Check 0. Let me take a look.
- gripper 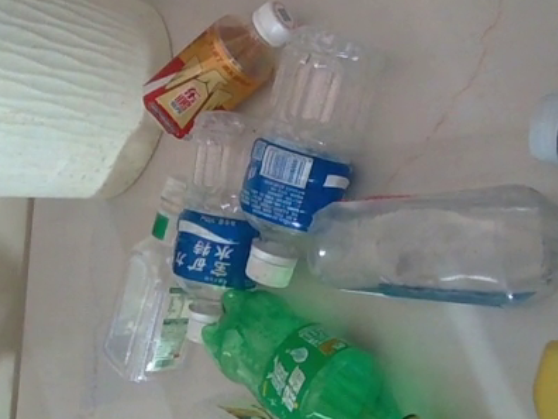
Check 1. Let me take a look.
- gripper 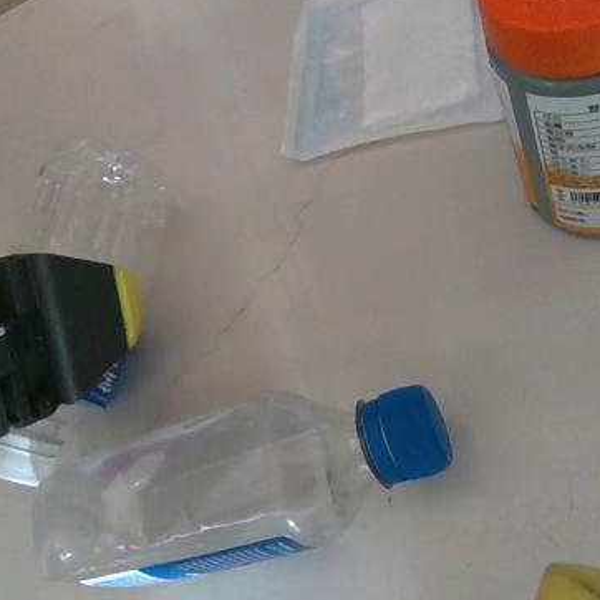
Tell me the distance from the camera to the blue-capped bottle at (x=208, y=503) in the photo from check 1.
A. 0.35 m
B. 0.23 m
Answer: B
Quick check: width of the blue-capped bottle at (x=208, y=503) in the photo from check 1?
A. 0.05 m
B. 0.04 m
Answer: A
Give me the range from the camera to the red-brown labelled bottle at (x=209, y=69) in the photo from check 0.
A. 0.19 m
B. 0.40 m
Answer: B
